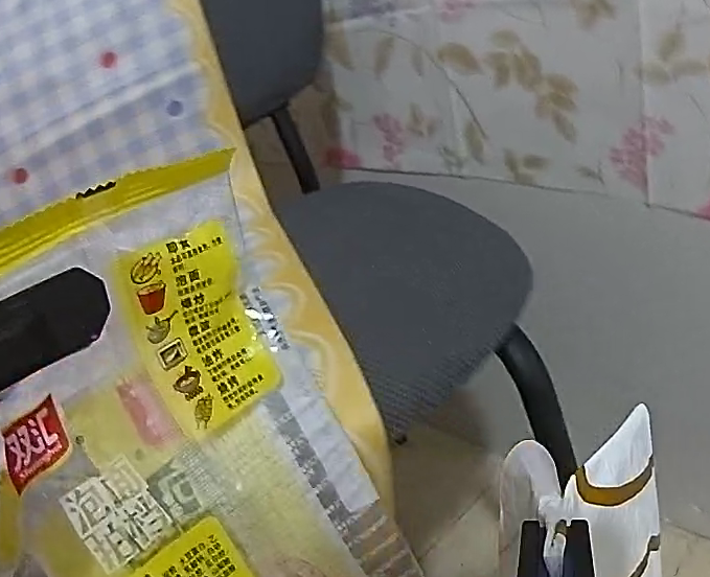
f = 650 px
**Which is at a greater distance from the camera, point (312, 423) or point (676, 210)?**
The farther one is point (676, 210).

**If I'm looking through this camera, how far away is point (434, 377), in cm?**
Depth: 30.0 centimetres.

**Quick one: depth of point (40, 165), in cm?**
I'd say 55.3 centimetres.

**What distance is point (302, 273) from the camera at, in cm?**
Estimated at 40.9 centimetres.

